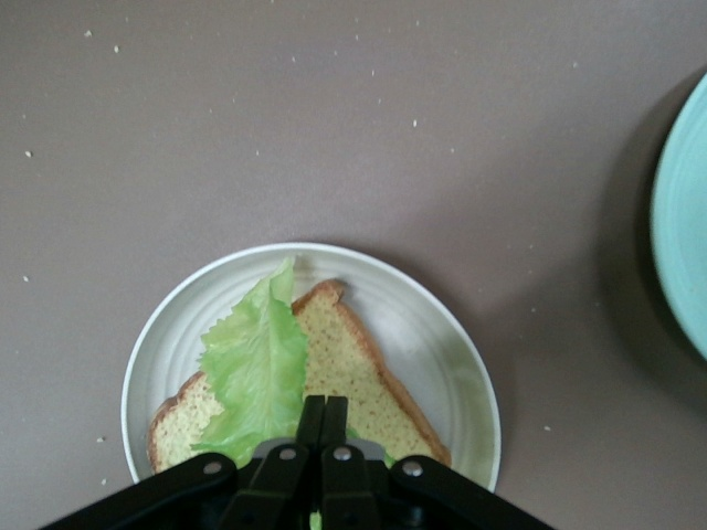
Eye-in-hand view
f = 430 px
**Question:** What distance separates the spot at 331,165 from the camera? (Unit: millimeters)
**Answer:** 229

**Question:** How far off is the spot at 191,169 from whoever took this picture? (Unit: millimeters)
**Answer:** 239

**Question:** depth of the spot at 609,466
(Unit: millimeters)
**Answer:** 224

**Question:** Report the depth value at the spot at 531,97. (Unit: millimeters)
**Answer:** 212

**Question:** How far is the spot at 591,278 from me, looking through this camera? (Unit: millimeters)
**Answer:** 215

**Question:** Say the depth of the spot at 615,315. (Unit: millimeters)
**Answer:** 215

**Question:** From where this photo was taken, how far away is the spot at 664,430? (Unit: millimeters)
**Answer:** 218

